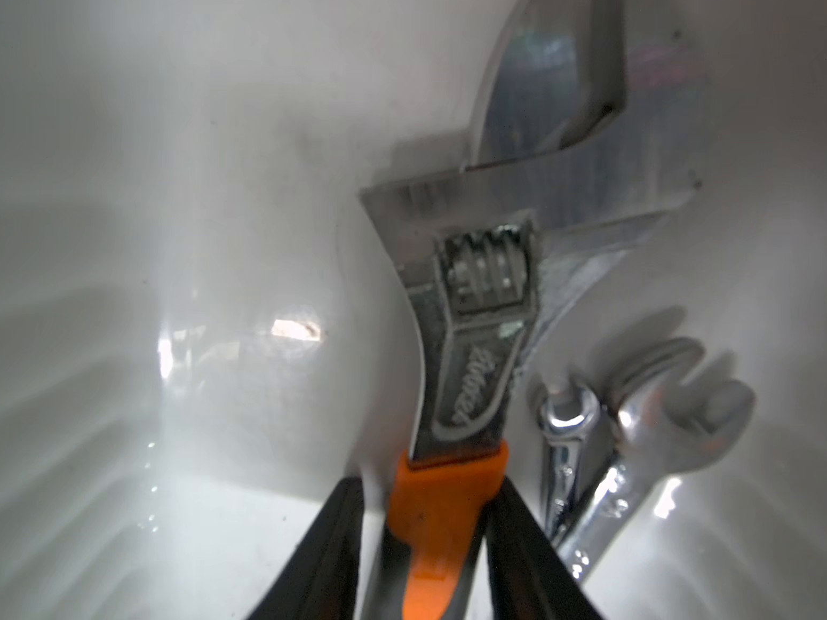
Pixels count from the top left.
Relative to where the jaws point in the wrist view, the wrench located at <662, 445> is 2 cm up.
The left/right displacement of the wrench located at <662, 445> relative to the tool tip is 6 cm to the right.
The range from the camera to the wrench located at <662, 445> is 8 cm.
